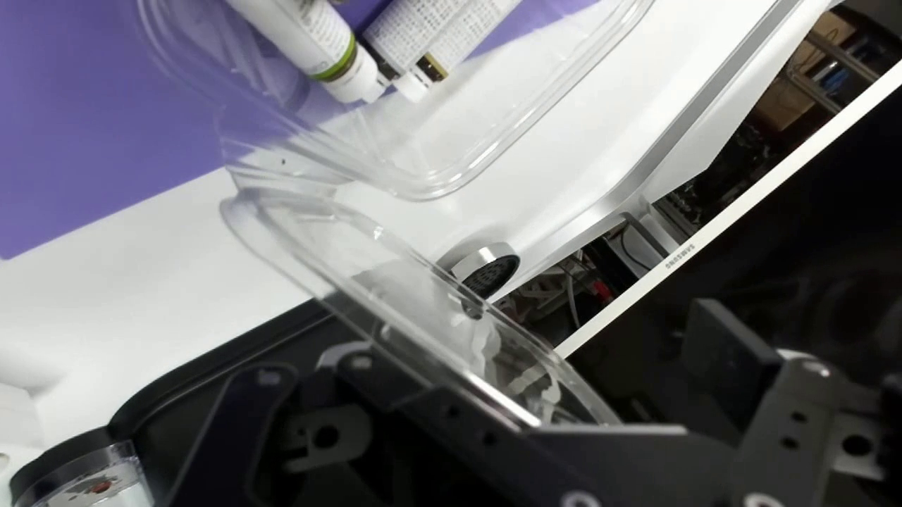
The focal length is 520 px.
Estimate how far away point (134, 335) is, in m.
0.31
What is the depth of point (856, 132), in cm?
50.2
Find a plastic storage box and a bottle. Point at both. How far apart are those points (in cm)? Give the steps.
Plastic storage box: at (409, 146), depth ≈ 32.3 cm
Bottle: at (465, 30), depth ≈ 24.1 cm
Offset across the image ≈ 5.0 cm
Depth offset = 32.3 − 24.1 = 8.2 cm
Straight-line distance = √(offset across the image² + depth offset²) = √(5.0² + 8.2²) = 9.6 cm
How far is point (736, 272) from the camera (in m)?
0.55
